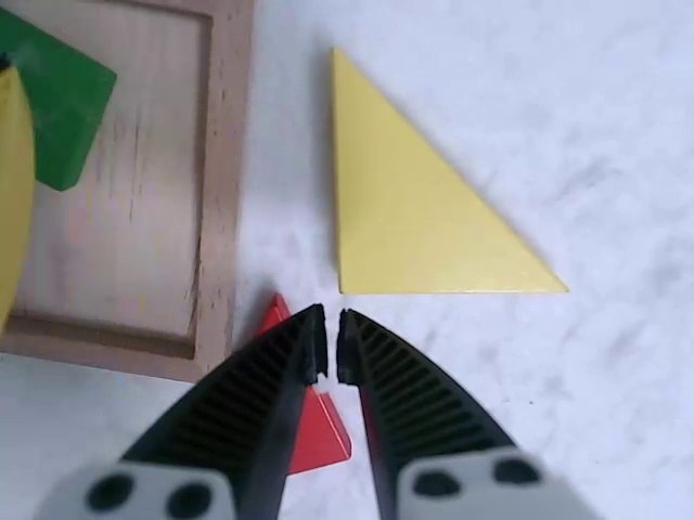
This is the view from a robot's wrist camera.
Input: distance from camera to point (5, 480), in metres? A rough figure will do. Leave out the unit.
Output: 0.20
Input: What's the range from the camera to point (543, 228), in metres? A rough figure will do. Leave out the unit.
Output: 0.15
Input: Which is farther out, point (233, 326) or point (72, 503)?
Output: point (233, 326)
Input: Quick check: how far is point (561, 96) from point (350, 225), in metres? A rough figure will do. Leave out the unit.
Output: 0.07
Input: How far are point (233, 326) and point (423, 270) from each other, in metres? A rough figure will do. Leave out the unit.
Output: 0.07
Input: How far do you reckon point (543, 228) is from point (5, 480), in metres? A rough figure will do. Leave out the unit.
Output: 0.23
